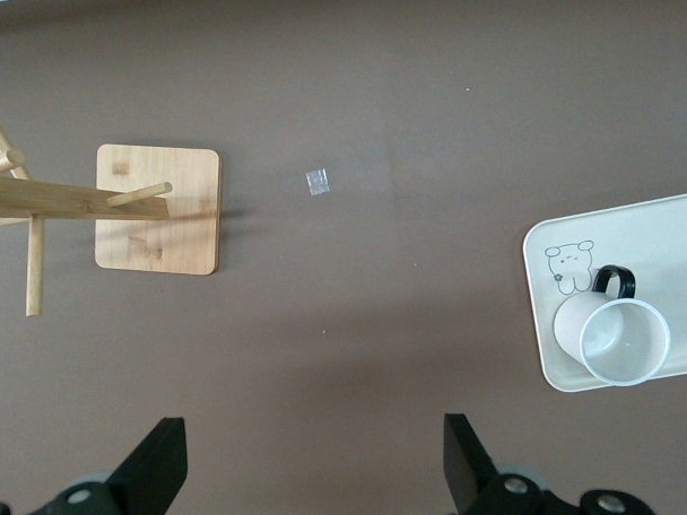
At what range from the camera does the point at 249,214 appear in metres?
0.56

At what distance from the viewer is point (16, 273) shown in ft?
1.93

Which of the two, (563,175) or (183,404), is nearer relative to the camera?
(563,175)

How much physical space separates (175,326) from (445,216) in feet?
1.25

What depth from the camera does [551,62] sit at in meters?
0.53

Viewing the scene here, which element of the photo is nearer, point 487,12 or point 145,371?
point 487,12

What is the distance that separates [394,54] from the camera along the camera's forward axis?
538 millimetres

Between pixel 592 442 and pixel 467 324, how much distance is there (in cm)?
22.4

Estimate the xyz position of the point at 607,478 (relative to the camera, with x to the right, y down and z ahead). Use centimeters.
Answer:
(34.1, 28.6, 55.8)

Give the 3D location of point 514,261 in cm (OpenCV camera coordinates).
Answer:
(21.5, 0.5, 54.7)

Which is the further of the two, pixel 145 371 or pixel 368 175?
pixel 145 371

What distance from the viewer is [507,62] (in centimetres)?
53.1

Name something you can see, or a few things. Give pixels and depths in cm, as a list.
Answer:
- tray (680,227): 53.2 cm

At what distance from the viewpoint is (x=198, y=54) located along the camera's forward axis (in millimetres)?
552

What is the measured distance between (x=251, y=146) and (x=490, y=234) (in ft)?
1.05

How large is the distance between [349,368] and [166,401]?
0.25m

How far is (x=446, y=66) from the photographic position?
0.54 m

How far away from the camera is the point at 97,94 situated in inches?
22.18
